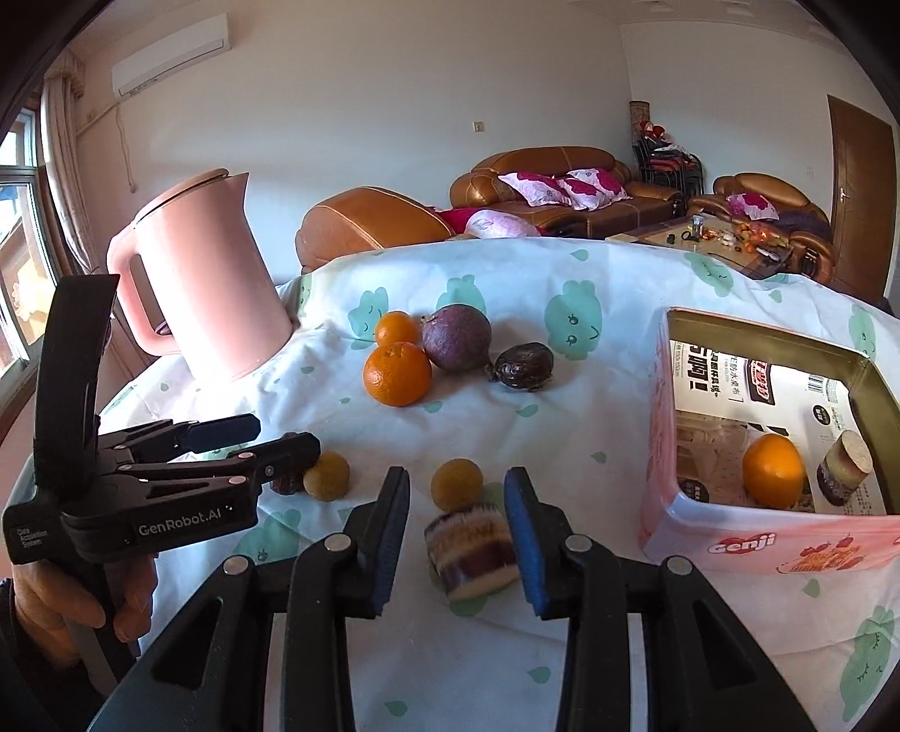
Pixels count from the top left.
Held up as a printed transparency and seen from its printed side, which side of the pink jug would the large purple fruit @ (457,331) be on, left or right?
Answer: right
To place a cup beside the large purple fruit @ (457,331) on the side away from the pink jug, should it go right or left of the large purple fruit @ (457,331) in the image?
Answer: right
